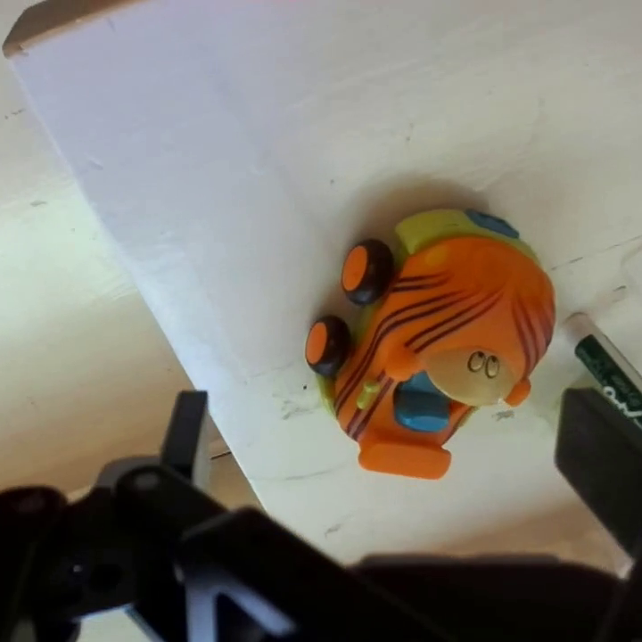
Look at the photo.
How much is the width of the toy car at x=456, y=301? Answer in millimeters. No need to be exact. Return JSON.
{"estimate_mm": 112}
How much distance separates the camera from the toy car at x=456, y=301? Answer in millimeters. No need to be exact. Return JSON.
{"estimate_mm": 258}
